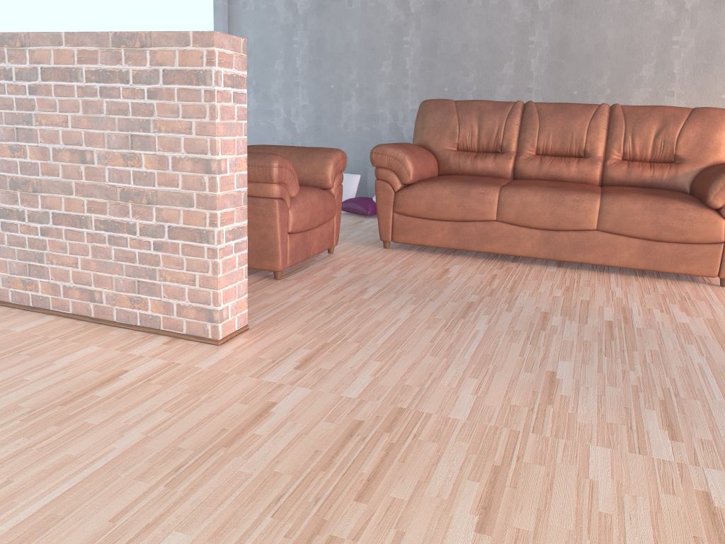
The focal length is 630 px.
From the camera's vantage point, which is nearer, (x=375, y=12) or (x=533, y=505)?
(x=533, y=505)

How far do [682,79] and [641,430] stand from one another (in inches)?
154

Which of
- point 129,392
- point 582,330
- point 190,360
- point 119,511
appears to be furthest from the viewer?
point 582,330

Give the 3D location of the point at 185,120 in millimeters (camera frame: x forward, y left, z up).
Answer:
(2093, 589, 504)

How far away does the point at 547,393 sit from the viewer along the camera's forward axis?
6.42 ft

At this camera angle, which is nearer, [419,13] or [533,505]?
[533,505]

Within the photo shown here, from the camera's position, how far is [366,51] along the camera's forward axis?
18.1 feet

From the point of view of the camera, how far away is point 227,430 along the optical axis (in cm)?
165

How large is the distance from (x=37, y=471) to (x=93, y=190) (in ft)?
3.83

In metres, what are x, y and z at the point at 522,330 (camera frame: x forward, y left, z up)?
(2.54, -0.65, -0.24)

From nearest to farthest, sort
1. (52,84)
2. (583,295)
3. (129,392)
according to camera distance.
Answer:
(129,392) → (52,84) → (583,295)

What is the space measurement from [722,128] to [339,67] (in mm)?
3151

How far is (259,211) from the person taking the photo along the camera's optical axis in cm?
302

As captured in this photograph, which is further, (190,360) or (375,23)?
(375,23)

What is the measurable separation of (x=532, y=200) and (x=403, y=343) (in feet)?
5.39

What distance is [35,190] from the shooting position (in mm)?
2386

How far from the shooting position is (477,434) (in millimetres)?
1681

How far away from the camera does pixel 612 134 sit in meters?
4.05

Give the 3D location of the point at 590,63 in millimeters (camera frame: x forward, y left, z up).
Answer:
(4929, -1787, 1637)

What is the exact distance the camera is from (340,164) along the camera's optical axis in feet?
12.0

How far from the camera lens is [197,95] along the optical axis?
2059mm

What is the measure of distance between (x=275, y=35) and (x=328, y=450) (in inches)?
198

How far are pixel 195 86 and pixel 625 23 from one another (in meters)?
3.96
